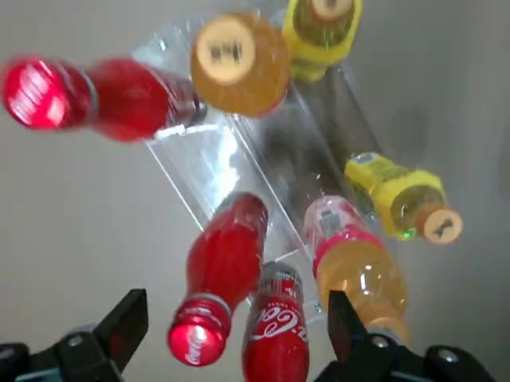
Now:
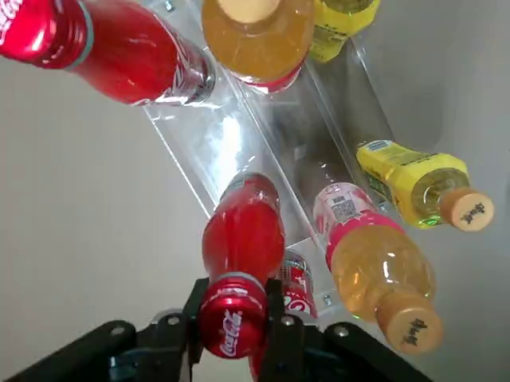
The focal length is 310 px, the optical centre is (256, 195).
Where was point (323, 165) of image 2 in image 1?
[318, 176]
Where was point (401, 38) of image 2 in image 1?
[383, 57]
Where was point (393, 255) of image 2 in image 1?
[370, 268]
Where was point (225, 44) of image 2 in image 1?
[212, 89]
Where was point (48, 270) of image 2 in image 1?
[54, 283]
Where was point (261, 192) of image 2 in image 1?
[246, 213]
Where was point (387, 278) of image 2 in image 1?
[364, 289]
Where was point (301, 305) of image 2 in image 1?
[289, 315]
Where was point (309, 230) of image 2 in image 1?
[298, 242]
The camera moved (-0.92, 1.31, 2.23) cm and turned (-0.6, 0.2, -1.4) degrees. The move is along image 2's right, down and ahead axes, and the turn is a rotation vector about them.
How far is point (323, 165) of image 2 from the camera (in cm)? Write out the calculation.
Same point in image 1: (318, 176)
Lens distortion: small
With the camera's turn undone = (318, 176) rotated by (0.6, -0.2, 1.4) degrees = (317, 174)
Shift in y = 174 - 165 = 9 px, too small to triangulate
Depth ~ 43.3 cm
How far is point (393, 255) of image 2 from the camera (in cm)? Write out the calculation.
Same point in image 1: (370, 268)
Lens distortion: small
With the camera's turn undone = (370, 268) rotated by (0.6, -0.2, 1.4) degrees = (367, 267)
Shift in x = 367 - 393 = -26 px
Pixels from centre = 367 - 256 = 111 px
Depth = (focal length * move right - pixels from centre * move ahead) / shift = (310 * (-0.92) - 111 * 2.23) / (-26) = (-285.2 - 247.53) / (-26) = -532.73 / (-26) = 20.5 cm
